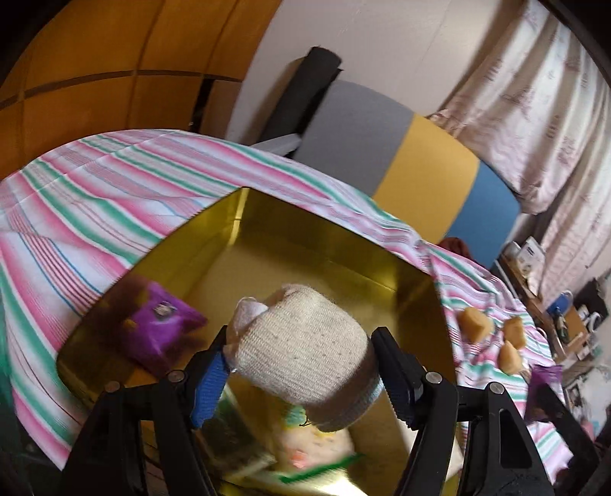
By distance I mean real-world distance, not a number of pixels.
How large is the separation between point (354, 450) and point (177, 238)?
0.703 ft

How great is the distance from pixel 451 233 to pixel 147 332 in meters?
1.120

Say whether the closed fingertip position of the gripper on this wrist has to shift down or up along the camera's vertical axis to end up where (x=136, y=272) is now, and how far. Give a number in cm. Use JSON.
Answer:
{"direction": "up", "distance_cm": 3.1}

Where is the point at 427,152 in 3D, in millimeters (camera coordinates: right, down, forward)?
(521, -483, 802)

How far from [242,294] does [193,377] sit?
148mm

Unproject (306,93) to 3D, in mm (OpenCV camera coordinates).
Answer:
(11, -780, 845)

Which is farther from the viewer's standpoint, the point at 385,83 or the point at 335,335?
the point at 385,83

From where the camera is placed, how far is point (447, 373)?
17.5 centimetres

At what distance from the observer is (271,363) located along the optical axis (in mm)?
85

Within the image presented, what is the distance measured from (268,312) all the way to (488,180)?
120.4 centimetres

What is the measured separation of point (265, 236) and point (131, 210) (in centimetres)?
18.2

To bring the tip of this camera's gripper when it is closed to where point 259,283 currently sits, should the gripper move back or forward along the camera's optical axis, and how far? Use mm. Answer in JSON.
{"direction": "forward", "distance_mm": 106}

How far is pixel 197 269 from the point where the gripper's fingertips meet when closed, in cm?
13.9

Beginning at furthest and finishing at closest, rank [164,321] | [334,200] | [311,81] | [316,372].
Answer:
[311,81] → [334,200] → [164,321] → [316,372]

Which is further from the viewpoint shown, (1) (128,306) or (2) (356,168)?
(2) (356,168)

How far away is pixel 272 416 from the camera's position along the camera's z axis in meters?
0.122

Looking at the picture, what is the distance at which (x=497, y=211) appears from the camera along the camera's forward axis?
2.726ft

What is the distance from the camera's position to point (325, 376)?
0.088 meters

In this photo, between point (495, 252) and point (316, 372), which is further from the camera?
point (495, 252)

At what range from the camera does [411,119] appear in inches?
30.39

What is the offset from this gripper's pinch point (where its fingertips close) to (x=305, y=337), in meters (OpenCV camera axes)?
(0.001, -0.006, -0.038)

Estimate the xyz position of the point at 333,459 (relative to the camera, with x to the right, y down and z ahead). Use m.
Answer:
(0.019, 0.124, 0.112)

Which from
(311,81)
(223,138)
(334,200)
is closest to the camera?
(334,200)

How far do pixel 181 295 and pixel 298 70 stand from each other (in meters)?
1.140

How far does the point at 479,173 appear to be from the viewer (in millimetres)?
791

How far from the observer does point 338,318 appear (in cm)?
10.4

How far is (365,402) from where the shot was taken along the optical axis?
90 mm
